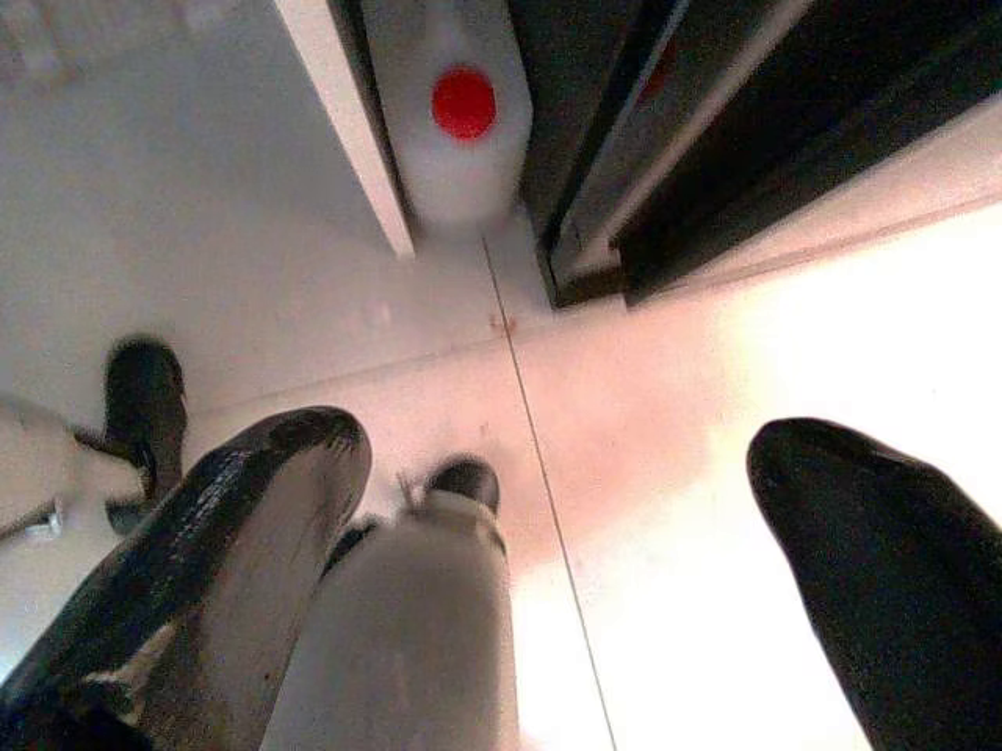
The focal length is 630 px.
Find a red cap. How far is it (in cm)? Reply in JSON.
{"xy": [456, 118], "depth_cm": 40.9}
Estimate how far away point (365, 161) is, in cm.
38.7
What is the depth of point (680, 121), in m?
0.24
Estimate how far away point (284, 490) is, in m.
0.07
